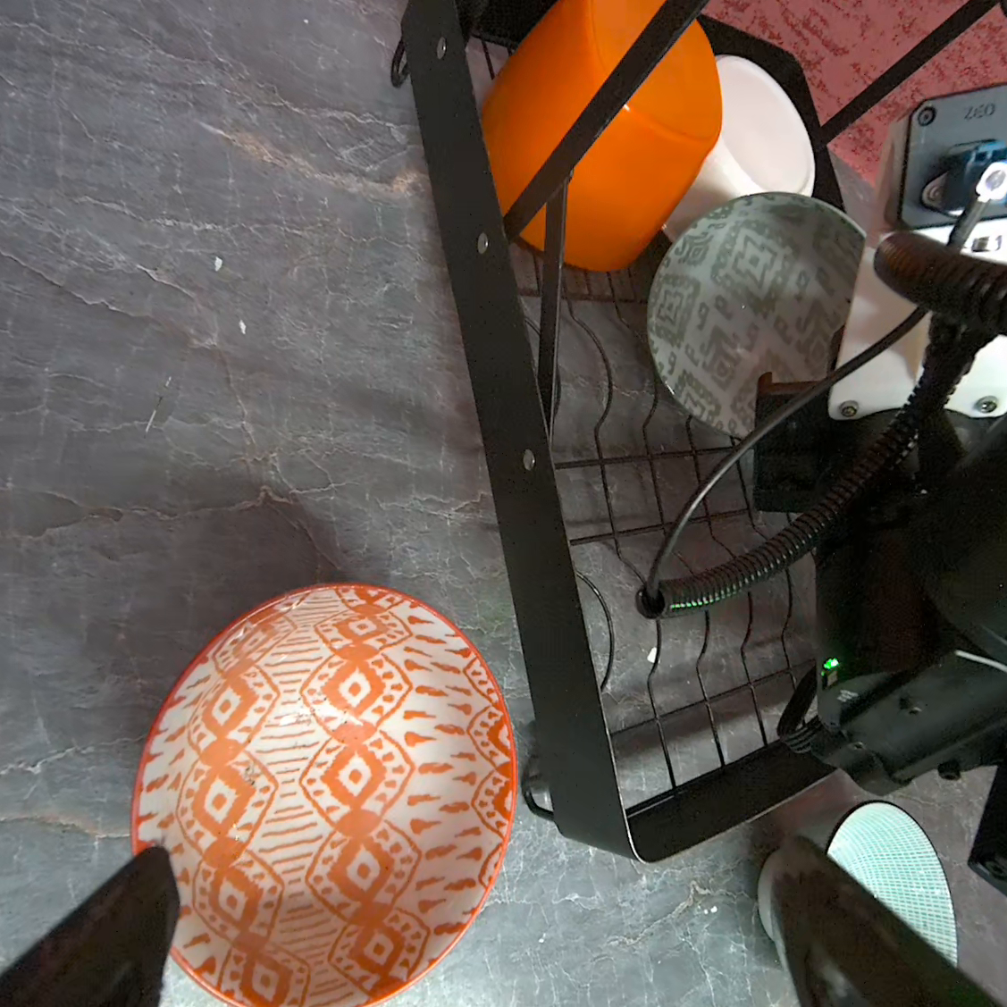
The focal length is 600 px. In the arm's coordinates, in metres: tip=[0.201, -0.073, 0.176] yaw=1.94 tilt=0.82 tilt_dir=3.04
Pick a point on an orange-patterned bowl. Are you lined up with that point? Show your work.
Orange-patterned bowl: pixel (324, 797)
Spot straight below the gripper: (293, 774)
Gap right in the image ~ 0.012 m
Gap up in the image ~ -0.008 m
Image right, in the arm's axes = (cos(yaw), sin(yaw)) = (cos(1.94), sin(1.94)) = (-0.361, 0.933)
Image up, in the arm's axes = (-sin(yaw), cos(yaw)) = (-0.933, -0.361)
Move = gap right * image right + gap up * image up = 0.012 * (-0.361, 0.933) + (-0.008) * (-0.933, -0.361) = (0.003, 0.014) m
Target = tip + move = (0.201, -0.073) + (0.003, 0.014) = (0.204, -0.059) m
Distance to move = sqrt(0.003**2 + 0.014**2) = 0.014 m
Lined up (within 0.02 m)? 0.014 < 0.02, so yes
